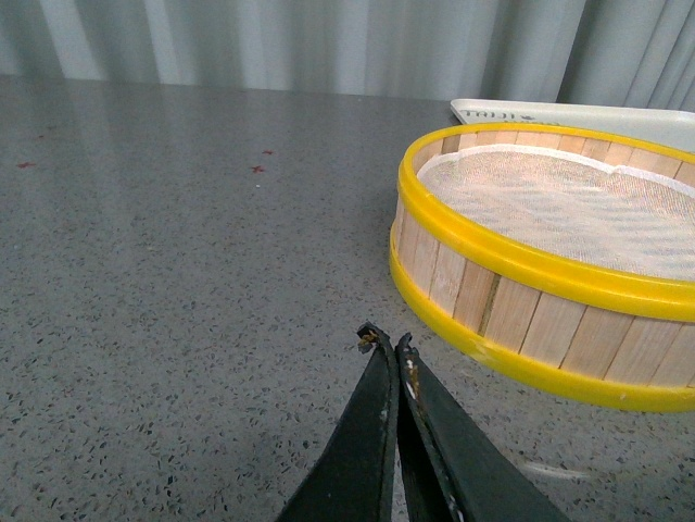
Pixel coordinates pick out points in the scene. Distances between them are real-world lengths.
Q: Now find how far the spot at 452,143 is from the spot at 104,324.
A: 25.4 cm.
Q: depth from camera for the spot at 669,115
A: 62.9 cm.
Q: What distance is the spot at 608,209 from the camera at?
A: 30.2 cm.
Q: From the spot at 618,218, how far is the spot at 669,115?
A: 48.2 cm.
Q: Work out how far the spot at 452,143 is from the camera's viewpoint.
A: 31.7 cm.
